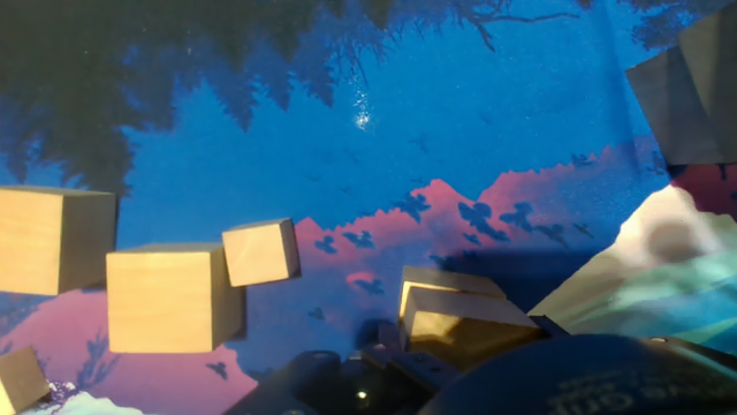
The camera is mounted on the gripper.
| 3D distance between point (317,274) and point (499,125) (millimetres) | 131 |
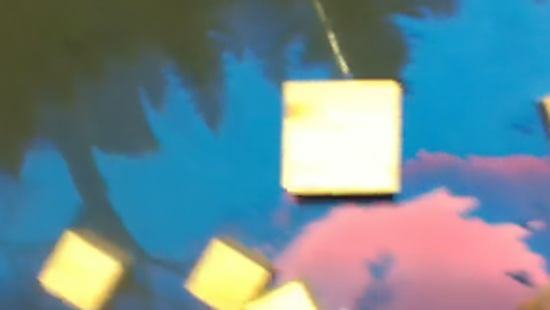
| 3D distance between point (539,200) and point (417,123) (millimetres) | 71 |
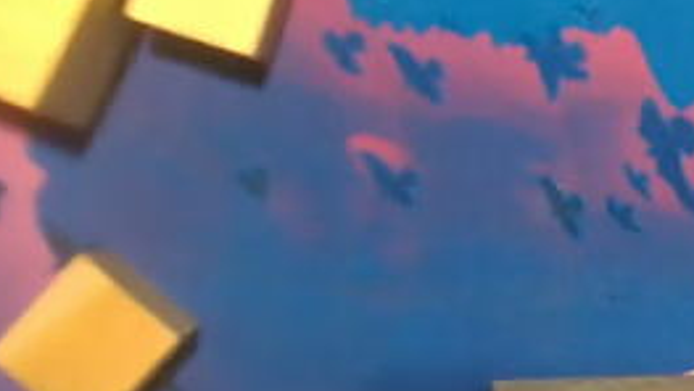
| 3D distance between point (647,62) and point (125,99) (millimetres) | 132 |
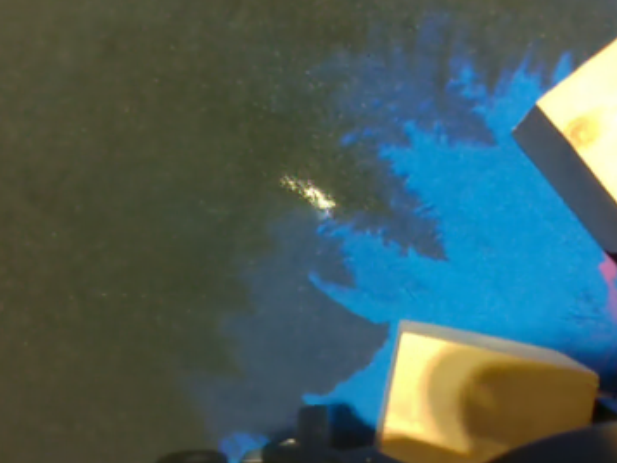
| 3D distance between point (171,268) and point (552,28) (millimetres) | 145 |
